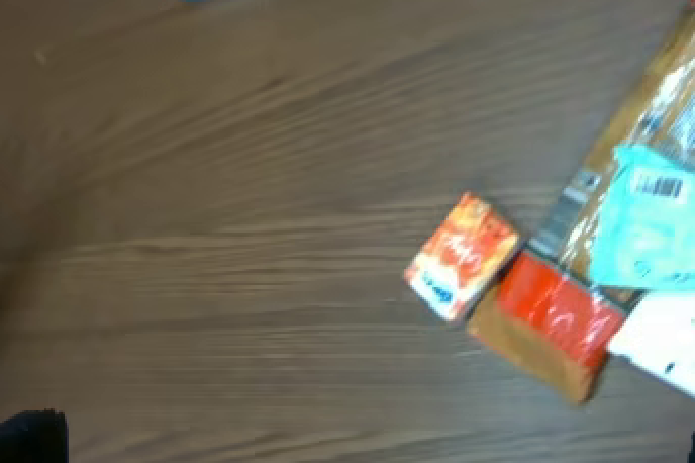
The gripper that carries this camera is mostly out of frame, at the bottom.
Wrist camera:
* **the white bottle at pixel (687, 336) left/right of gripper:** Right.
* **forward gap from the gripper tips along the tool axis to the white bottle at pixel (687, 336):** 24.4 cm.
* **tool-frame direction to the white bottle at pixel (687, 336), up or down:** Down.
